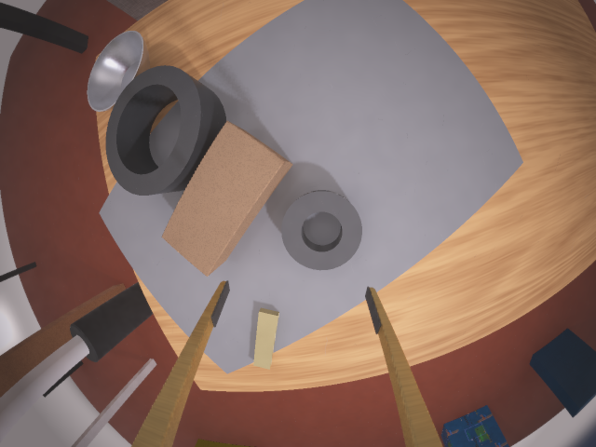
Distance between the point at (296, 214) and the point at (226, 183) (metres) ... 0.058 metres
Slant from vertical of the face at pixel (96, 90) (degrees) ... 25°
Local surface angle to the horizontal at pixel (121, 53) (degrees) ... 58°
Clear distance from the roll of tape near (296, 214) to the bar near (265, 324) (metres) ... 0.063 metres
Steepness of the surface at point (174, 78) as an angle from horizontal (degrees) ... 0°
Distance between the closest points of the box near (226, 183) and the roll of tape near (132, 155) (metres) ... 0.006 metres
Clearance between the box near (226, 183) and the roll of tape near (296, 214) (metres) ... 0.020 metres
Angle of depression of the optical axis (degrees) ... 77°
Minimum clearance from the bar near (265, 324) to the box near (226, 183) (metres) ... 0.058 metres
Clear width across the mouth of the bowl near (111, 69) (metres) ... 0.091 metres
